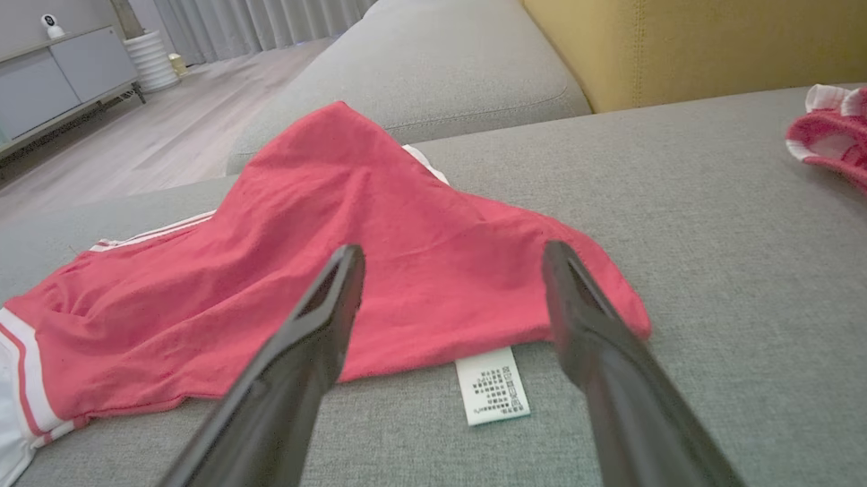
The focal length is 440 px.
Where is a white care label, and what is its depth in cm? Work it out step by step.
Location: (495, 402)
Endpoints: (483, 355), (499, 419)
Apparent size = sqrt((499 - 483)^2 + (419 - 355)^2) = 66 px
Real size ≈ 2.8 cm
Distance from the camera = focal length * real size / apparent size = 440 * 2.8 / 66 = 18.7 cm
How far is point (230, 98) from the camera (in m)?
2.48
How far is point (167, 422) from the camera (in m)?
0.20
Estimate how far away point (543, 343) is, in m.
0.20
